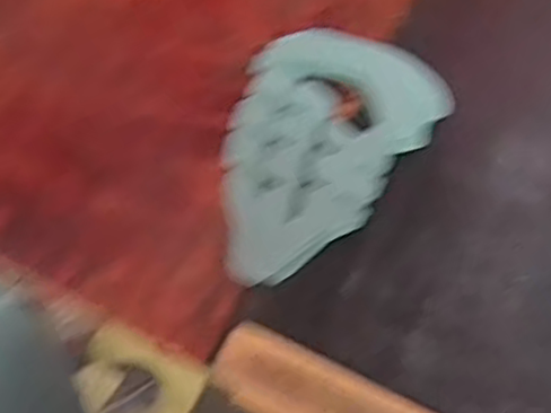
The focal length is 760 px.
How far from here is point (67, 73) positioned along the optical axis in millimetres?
589

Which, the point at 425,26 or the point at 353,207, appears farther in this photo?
the point at 425,26

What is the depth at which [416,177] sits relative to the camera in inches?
20.54

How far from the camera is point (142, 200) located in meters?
0.525

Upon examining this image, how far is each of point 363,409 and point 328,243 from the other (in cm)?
11.6

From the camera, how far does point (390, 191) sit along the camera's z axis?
516mm

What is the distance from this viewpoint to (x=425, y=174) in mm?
524

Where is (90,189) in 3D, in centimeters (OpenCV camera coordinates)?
(-12.6, -1.2, 53.1)

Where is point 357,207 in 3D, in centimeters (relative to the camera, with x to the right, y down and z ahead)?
(5.5, 0.0, 51.1)

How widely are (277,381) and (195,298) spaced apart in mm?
82

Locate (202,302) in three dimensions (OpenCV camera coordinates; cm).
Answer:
(-4.6, 6.2, 49.4)

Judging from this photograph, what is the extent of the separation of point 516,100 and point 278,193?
19.3cm

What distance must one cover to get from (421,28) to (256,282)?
243mm

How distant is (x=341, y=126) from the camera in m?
0.541

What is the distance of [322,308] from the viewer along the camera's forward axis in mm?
500

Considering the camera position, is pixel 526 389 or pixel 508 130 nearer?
pixel 526 389

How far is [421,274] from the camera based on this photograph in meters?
0.490

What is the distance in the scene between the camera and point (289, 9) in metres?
0.607

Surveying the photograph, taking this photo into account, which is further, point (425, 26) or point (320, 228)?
point (425, 26)

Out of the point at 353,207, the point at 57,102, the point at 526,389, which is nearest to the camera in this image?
the point at 526,389

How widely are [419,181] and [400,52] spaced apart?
0.105 m

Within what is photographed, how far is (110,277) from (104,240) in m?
0.025

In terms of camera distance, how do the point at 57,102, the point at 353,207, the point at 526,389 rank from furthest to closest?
the point at 57,102, the point at 353,207, the point at 526,389
